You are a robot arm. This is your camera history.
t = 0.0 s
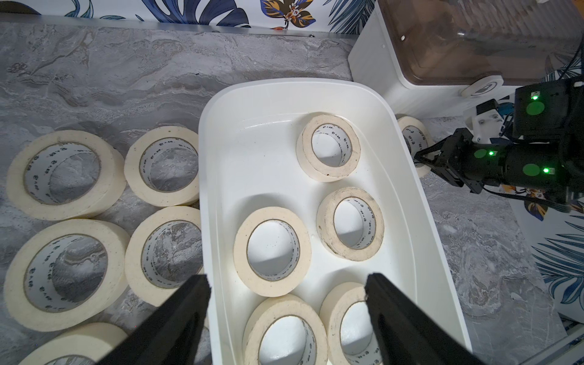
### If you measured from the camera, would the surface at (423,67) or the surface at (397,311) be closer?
the surface at (397,311)

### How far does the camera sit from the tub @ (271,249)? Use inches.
13.1in

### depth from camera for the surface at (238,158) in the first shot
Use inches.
14.2in

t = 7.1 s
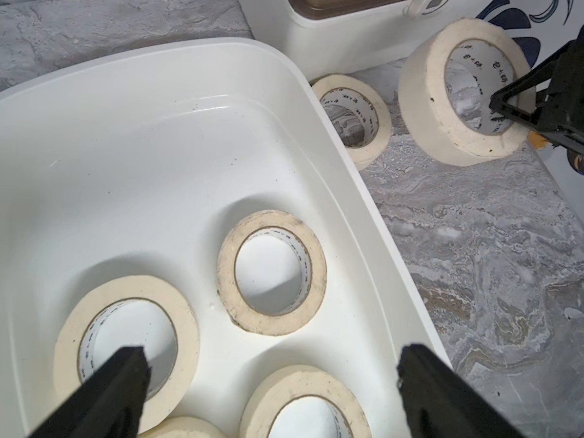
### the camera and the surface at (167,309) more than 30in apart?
no

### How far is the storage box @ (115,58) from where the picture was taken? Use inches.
11.3in

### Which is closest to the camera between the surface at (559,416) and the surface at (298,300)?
the surface at (298,300)

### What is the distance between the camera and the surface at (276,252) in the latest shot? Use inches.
14.6in

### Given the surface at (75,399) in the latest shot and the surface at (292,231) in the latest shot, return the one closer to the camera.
the surface at (75,399) in the latest shot

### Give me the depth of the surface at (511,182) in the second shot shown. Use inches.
18.6in

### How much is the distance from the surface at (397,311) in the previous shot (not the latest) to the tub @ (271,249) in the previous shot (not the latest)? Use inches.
10.9in

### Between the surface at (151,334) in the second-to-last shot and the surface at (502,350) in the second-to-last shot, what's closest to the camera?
the surface at (151,334) in the second-to-last shot

